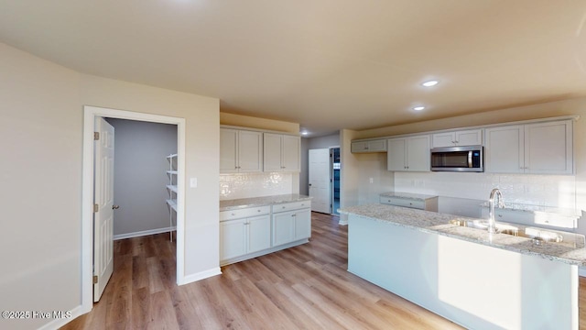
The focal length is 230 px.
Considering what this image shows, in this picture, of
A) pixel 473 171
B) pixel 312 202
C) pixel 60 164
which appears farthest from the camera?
pixel 312 202

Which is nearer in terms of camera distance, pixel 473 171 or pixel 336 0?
pixel 336 0

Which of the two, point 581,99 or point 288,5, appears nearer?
point 288,5

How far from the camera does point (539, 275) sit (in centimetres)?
179

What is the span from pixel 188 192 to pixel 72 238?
1.12 metres

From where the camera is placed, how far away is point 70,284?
7.32 ft

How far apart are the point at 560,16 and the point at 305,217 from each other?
3739 mm

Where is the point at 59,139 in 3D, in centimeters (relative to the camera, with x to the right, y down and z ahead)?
(-217, -23, 215)

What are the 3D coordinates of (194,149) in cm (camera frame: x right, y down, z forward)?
(-127, -19, 297)

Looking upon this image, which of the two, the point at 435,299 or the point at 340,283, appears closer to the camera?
the point at 435,299

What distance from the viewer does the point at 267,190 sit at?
456 centimetres

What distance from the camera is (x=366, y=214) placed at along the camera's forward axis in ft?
9.23

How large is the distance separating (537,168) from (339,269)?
10.2 ft

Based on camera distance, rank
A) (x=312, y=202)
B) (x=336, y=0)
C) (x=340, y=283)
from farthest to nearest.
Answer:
(x=312, y=202) → (x=340, y=283) → (x=336, y=0)

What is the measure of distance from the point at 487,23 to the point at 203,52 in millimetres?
2036

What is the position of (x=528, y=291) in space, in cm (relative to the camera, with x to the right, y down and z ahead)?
(187, 101, 183)

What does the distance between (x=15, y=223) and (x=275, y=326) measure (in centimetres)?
234

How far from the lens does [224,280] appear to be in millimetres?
3018

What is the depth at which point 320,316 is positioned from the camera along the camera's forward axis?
2285 mm

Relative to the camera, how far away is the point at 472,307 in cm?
210

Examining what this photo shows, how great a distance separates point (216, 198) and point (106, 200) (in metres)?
1.28

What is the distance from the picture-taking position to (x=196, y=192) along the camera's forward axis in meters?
2.98

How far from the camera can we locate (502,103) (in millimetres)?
3363
